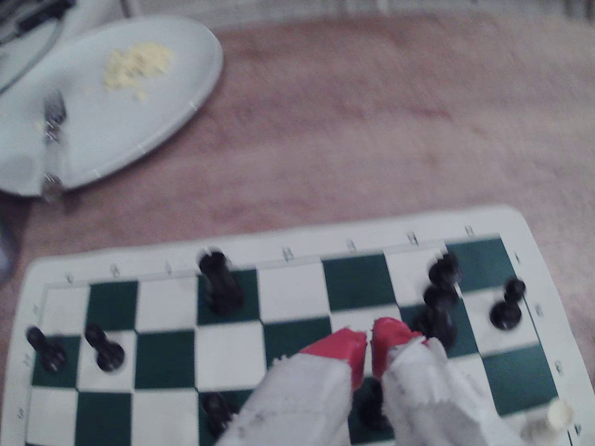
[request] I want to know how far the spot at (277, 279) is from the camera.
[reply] 29.1 cm.
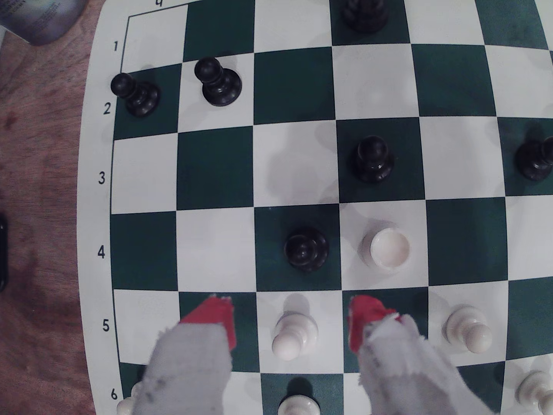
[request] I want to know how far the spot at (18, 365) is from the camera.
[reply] 22.7 cm.
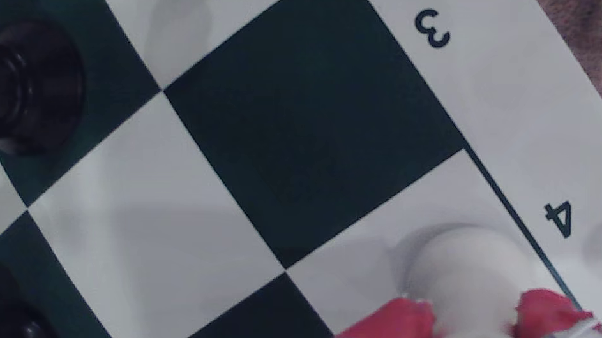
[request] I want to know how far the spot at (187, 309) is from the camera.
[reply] 13.8 cm.
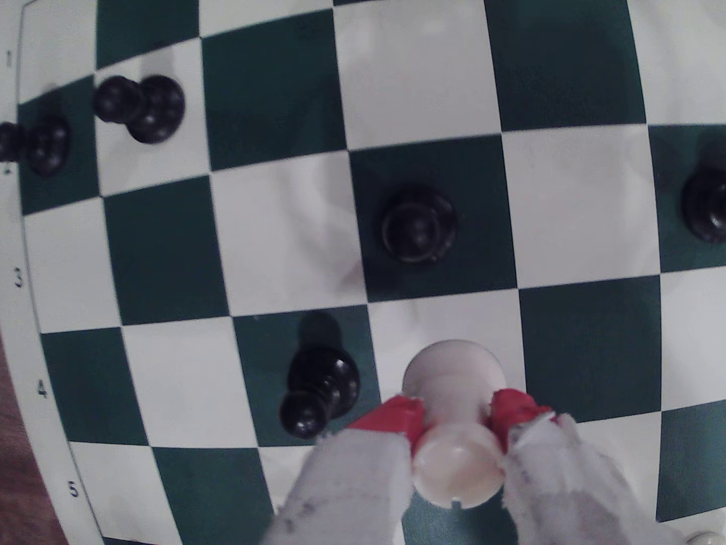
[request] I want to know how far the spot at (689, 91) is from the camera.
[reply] 13.3 cm.
